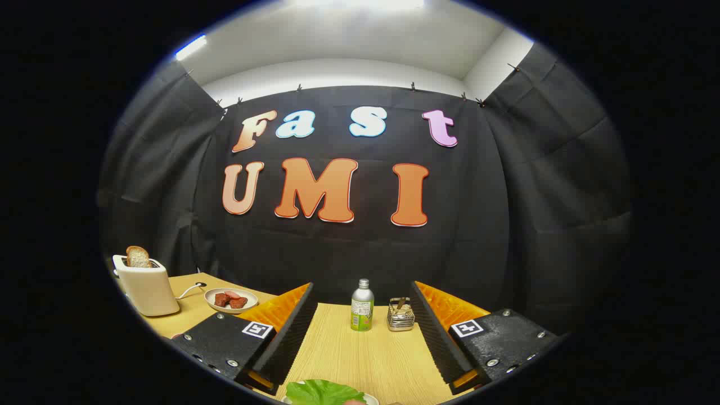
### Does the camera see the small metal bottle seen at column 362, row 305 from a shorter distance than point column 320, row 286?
Yes

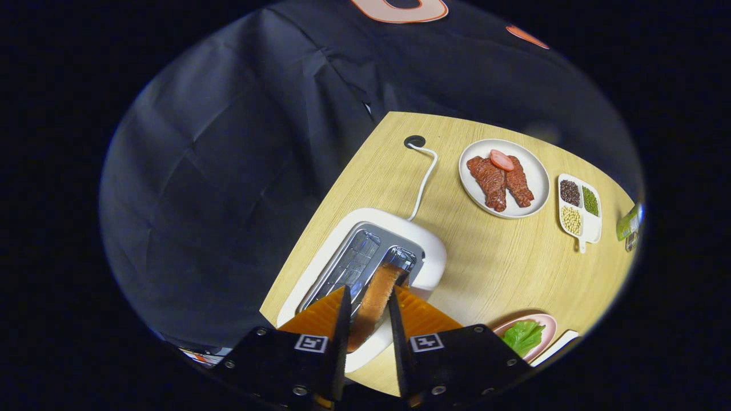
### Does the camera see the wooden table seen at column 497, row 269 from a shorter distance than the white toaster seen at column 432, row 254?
No

